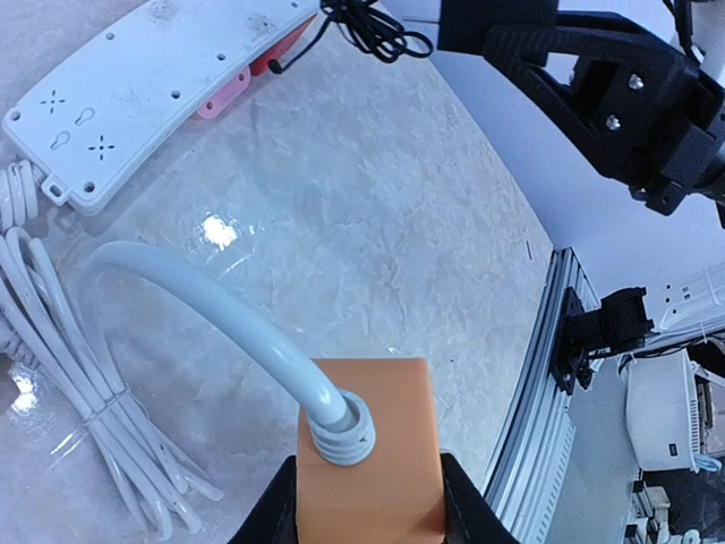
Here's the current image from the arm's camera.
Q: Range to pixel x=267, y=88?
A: About 33.0 centimetres.
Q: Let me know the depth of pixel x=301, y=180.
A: About 32.3 centimetres.
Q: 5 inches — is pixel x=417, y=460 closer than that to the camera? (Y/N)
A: Y.
